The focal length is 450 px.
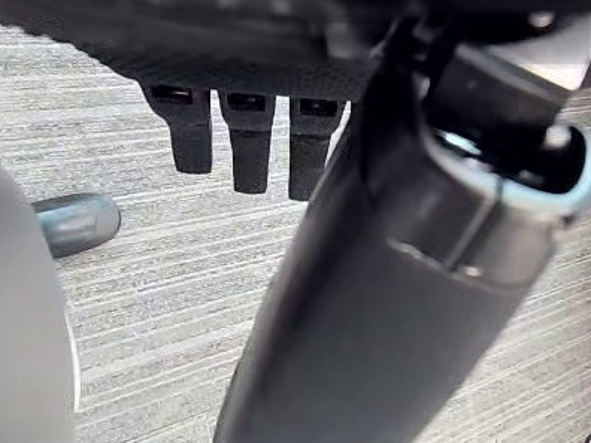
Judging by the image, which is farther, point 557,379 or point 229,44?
point 557,379

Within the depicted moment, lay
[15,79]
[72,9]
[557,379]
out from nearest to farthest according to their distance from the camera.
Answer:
[72,9] → [15,79] → [557,379]

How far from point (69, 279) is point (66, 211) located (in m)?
0.090

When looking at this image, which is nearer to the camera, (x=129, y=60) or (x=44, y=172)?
(x=129, y=60)

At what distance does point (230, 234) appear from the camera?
25.76 inches

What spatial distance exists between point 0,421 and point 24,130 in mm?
506

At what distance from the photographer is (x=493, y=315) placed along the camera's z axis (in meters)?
0.060

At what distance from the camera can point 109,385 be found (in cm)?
59.9

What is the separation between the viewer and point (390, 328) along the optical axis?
61mm

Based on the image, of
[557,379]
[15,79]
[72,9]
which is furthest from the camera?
[557,379]

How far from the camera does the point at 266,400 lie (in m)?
0.072

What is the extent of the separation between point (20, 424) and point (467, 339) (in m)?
0.166

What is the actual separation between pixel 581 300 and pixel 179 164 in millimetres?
1017

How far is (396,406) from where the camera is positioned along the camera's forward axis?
0.067m

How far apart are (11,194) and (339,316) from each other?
0.606ft

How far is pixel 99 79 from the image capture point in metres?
0.600

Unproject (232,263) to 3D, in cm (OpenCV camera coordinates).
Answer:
(-9.0, 5.9, 65.4)

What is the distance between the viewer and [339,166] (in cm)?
6.2

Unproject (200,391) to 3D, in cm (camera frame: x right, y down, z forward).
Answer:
(-12.8, 23.1, 63.8)

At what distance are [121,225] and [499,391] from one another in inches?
28.36

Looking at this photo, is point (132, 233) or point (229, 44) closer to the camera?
point (229, 44)

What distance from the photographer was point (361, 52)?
5.9cm

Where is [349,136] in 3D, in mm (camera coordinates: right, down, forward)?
(7, -12, 61)
